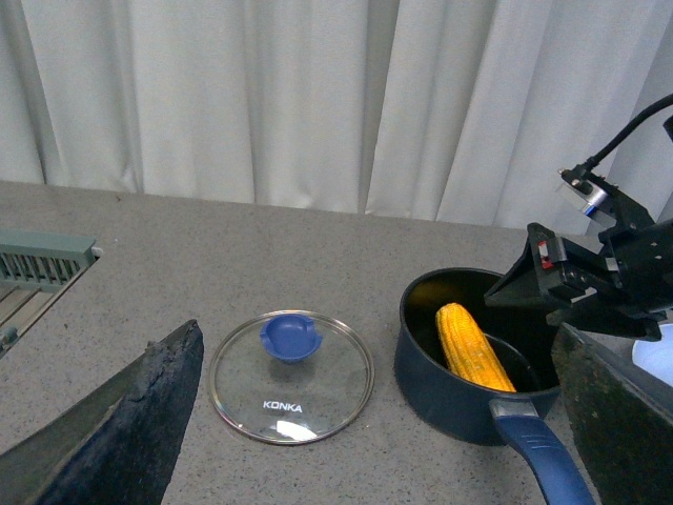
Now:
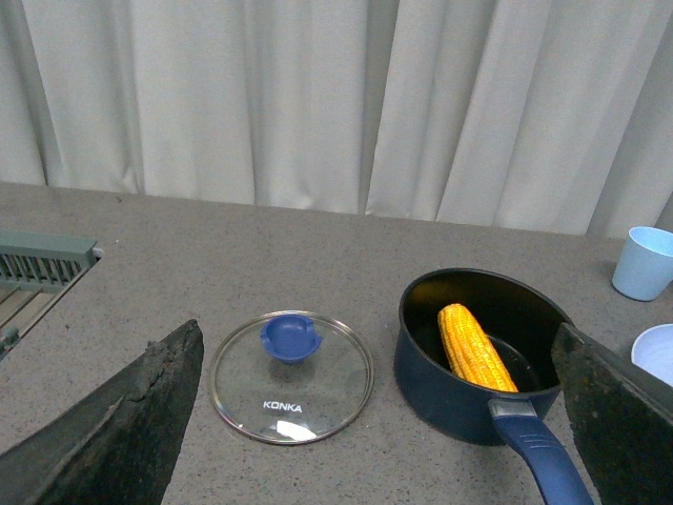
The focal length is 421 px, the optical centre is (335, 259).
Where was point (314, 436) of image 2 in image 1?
[315, 436]
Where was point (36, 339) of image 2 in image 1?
[34, 338]
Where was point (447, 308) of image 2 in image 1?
[443, 308]
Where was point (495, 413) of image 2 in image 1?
[496, 414]
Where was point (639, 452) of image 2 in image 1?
on the gripper
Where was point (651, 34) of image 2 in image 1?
[652, 33]
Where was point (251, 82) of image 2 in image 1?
[251, 81]
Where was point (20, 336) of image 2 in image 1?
[18, 335]
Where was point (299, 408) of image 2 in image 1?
[299, 408]
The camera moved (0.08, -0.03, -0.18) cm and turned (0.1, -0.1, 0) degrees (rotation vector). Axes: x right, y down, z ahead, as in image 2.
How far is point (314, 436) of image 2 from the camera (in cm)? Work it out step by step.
Match in image 1: (315, 436)
Lens distortion: small
Corrected for the turn = (315, 436) rotated by (-0.1, 0.1, 0) degrees = (316, 437)
Disparity in x = 316 - 314 = 2 px, too small to triangulate
Estimated depth ≈ 37.7 cm
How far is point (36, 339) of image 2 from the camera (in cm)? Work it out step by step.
Match in image 1: (34, 338)
Lens distortion: small
Corrected for the turn = (34, 338) rotated by (-0.1, 0.1, 0) degrees = (35, 339)
Disparity in x = 35 - 36 = -1 px, too small to triangulate
Estimated depth ≈ 45.9 cm
